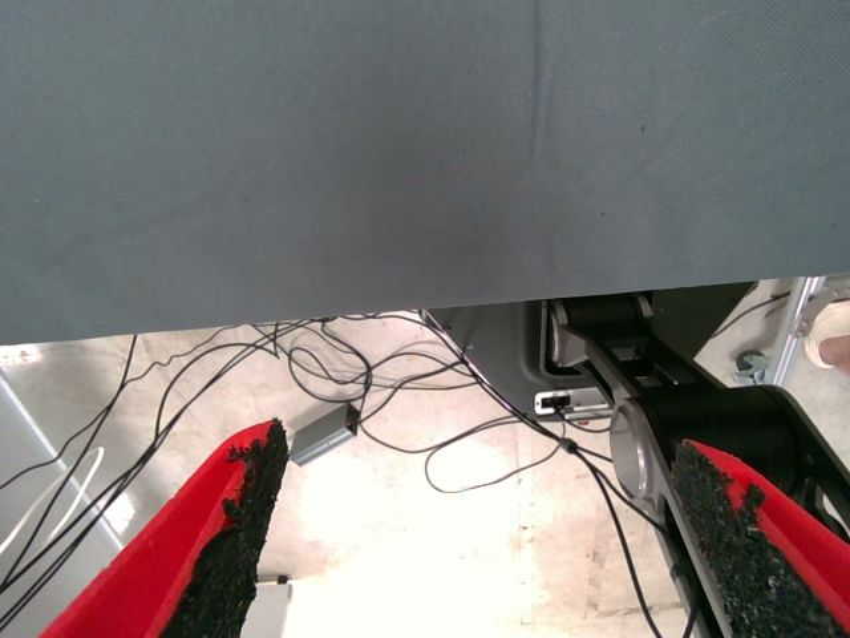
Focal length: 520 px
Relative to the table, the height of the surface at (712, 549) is 0.172m.
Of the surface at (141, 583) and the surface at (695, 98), the surface at (141, 583) is higher.
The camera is 0.220m above the table.
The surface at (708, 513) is 0.168m above the table.
